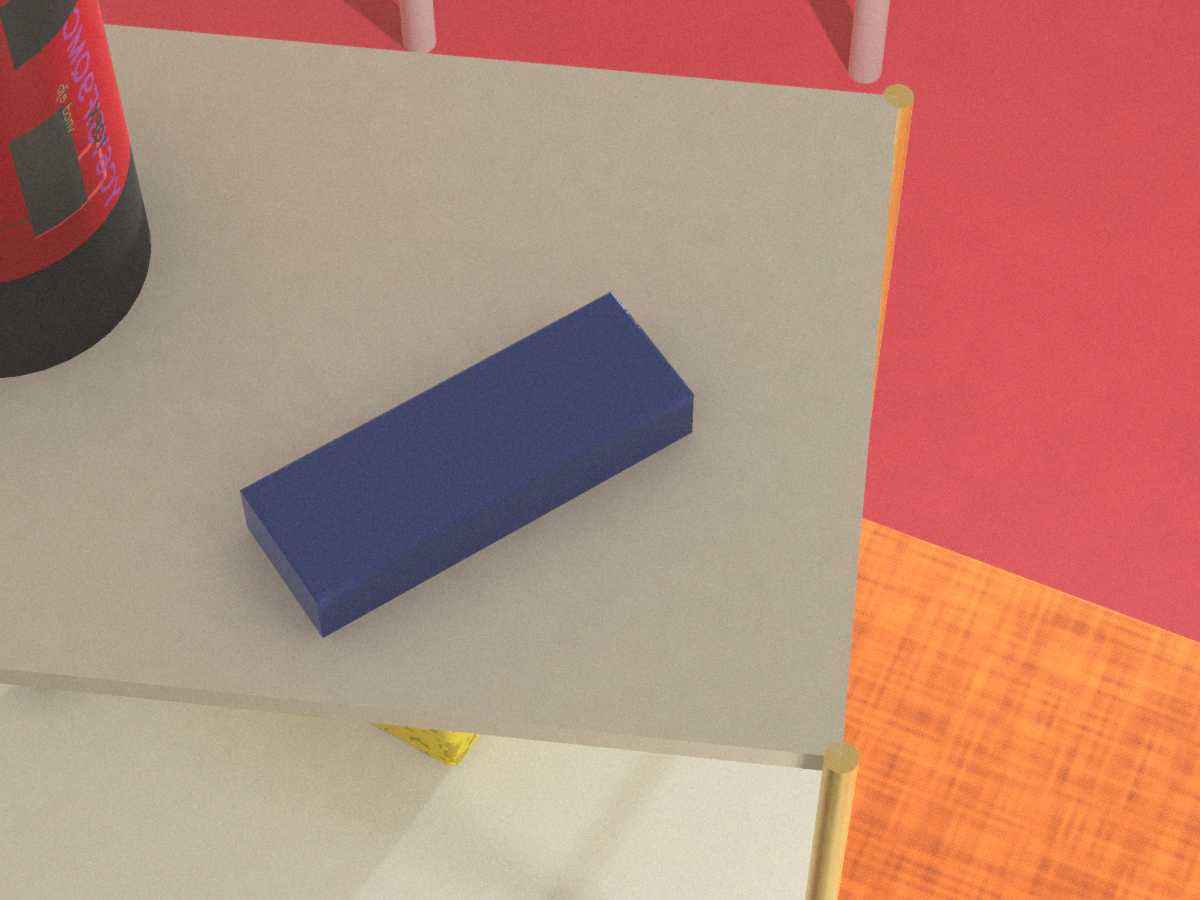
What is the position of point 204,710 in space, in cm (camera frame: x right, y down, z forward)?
(-12.1, 8.0, 91.3)

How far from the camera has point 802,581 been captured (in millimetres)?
719

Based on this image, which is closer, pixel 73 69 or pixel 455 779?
pixel 73 69

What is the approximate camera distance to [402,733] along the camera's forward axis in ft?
2.956

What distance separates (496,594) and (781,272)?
119 mm

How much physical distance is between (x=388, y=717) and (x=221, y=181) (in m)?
0.163

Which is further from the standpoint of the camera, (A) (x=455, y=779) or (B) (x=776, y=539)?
(A) (x=455, y=779)

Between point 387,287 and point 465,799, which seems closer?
point 387,287

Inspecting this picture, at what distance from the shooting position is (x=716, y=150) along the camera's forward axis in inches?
31.05

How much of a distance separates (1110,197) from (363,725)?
64.69 inches

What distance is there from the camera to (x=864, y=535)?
1393mm

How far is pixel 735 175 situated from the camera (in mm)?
784

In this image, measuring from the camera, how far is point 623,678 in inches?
27.78

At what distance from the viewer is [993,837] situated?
131.1cm

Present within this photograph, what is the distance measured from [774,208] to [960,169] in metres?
1.715

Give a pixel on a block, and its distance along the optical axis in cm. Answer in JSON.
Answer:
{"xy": [467, 462], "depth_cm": 71.5}

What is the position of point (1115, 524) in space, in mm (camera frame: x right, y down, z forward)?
(396, 57, 2285)

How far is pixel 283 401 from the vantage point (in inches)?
29.43
